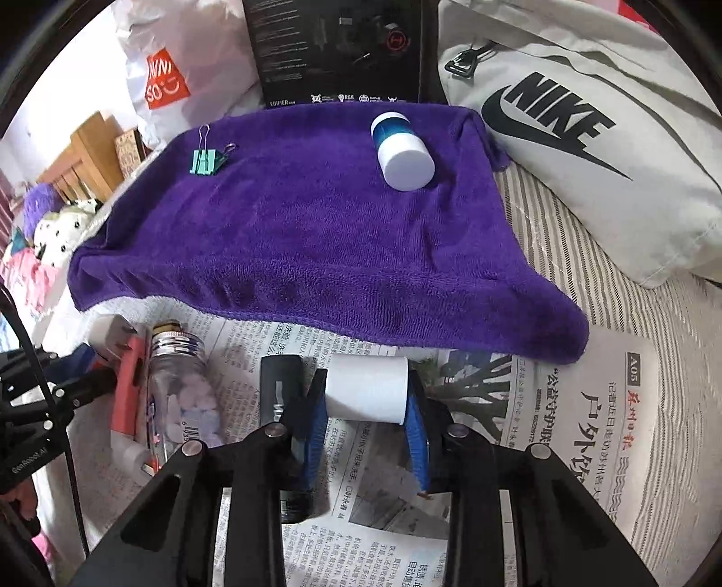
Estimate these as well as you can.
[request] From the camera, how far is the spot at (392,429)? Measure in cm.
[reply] around 11.7 cm
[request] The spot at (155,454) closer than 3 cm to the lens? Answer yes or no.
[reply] no
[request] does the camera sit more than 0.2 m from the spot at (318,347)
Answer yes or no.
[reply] no
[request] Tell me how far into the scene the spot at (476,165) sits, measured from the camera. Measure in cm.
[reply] around 15.8 cm
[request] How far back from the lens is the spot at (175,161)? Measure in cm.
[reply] around 23.1 cm
